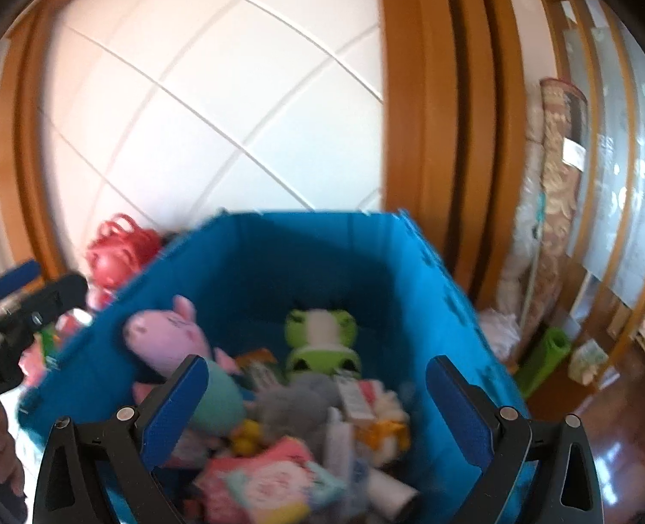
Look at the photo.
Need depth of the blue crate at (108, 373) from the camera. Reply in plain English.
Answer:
The blue crate at (108, 373) lies at roughly 200 millimetres from the camera.
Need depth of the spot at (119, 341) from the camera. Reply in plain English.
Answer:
The spot at (119, 341) lies at roughly 229 millimetres from the camera.
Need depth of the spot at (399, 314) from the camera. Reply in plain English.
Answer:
The spot at (399, 314) lies at roughly 428 millimetres from the camera.
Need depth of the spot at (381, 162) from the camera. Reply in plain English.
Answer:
The spot at (381, 162) lies at roughly 795 millimetres from the camera.
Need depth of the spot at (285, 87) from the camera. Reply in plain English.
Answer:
The spot at (285, 87) lies at roughly 680 millimetres from the camera.
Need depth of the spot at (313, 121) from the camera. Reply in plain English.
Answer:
The spot at (313, 121) lies at roughly 734 millimetres from the camera.
